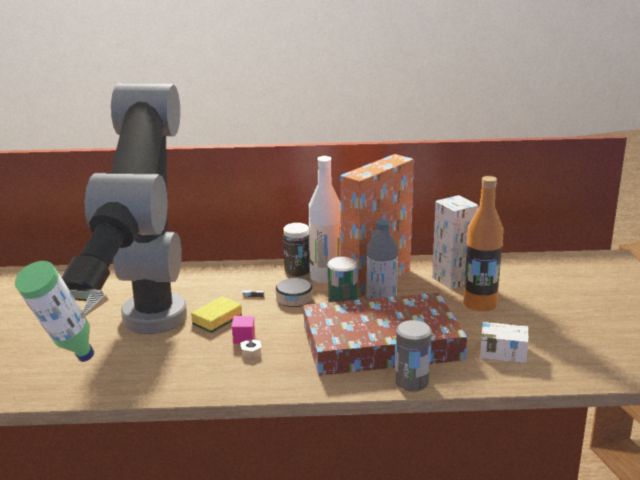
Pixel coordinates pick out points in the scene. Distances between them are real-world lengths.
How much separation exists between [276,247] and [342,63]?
10.777 ft

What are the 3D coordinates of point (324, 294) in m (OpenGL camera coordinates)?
(0.010, -0.127, -1.938)

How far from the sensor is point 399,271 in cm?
201.3

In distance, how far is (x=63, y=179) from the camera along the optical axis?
215.6cm

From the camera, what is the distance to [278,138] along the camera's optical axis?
5.39 meters

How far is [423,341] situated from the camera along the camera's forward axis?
5.020ft

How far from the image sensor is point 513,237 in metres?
2.27

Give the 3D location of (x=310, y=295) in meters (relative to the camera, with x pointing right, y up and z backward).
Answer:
(-0.022, -0.127, -1.893)

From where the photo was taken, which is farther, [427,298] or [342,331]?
[427,298]

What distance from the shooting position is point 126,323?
5.890ft

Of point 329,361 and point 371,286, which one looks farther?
point 371,286

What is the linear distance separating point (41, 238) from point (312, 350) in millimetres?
934

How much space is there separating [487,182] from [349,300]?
390 millimetres

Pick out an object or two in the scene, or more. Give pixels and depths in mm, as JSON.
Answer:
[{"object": "sponge", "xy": [216, 314], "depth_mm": 1798}]

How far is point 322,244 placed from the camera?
1.95 meters

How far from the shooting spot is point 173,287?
1981 mm

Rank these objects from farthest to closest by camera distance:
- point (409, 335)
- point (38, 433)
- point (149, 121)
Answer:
point (38, 433) → point (149, 121) → point (409, 335)

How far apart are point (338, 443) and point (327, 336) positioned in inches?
38.45
